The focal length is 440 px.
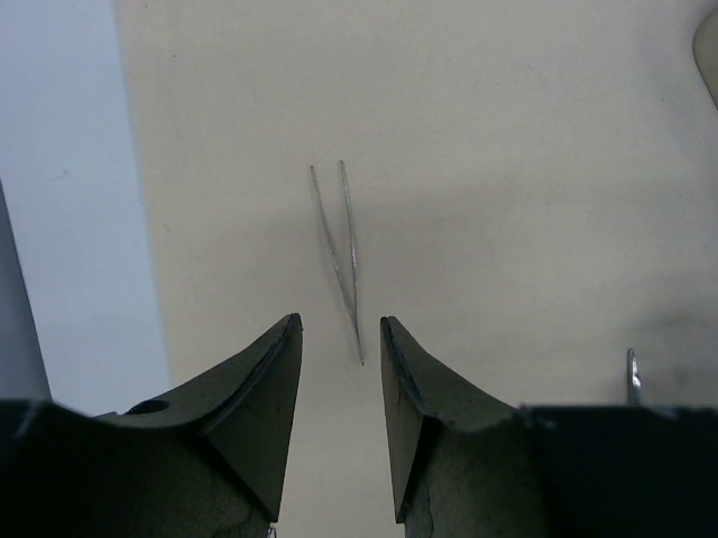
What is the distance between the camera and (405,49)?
0.289m

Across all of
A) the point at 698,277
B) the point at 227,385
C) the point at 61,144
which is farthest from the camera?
the point at 698,277

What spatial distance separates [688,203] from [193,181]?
0.342 m

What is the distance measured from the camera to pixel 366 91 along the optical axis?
0.291 m

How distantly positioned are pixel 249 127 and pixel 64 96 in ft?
0.402

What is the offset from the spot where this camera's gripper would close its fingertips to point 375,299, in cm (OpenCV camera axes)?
(1.8, 0.1, 15.5)

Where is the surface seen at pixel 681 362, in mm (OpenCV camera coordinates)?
(235, 64, 315)

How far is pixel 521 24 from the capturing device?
0.289 metres

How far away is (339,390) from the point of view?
1.018 feet

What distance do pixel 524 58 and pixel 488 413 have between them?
11.46 inches

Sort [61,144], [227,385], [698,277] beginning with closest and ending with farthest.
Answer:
[227,385]
[61,144]
[698,277]

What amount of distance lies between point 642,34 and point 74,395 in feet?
1.512

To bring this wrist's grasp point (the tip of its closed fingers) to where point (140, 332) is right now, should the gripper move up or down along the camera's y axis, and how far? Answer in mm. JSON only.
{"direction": "down", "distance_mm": 23}

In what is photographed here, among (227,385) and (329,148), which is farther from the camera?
(329,148)

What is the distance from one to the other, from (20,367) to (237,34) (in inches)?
10.66

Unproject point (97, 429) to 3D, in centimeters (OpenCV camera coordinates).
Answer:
(-2.3, 1.4, 3.9)

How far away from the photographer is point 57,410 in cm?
3.5

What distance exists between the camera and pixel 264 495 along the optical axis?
0.091 meters

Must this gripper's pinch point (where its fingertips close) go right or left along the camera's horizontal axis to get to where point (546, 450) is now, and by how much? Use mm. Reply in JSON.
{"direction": "right", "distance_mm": 18}

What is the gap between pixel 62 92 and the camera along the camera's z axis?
0.937 feet

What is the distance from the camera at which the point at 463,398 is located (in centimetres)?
7.9

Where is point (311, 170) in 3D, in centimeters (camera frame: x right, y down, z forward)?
(-3.0, -6.9, 29.5)

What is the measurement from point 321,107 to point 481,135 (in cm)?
10.9

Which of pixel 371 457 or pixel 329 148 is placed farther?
pixel 371 457

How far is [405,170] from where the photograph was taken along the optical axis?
29.7cm

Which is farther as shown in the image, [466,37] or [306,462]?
[306,462]

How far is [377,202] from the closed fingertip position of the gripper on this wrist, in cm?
16.4
